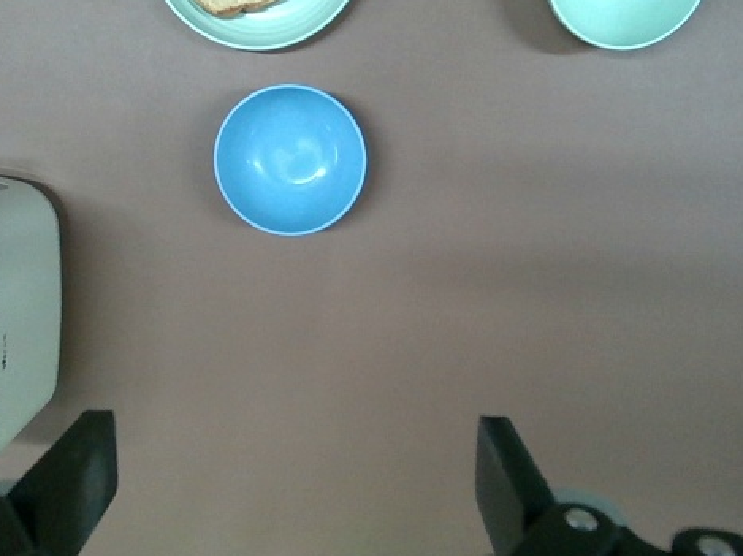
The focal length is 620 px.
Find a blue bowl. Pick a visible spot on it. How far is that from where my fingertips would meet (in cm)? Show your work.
Where the fingertips would meet: at (297, 449), depth ≈ 16.4 cm
Blue bowl: at (290, 148), depth ≈ 58.6 cm
Ahead = object depth - fingertip depth = 58.6 - 16.4 = 42.2 cm
Right of the fingertips ≈ -3.3 cm
Down from the fingertips ≈ -12.8 cm
Straight-line distance = √(ahead² + right² + down²) = √(42.2² + (-3.3)² + (-12.8)²) = 44.2 cm
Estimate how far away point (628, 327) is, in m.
0.617
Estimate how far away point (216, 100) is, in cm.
58.9
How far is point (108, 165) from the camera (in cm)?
60.4
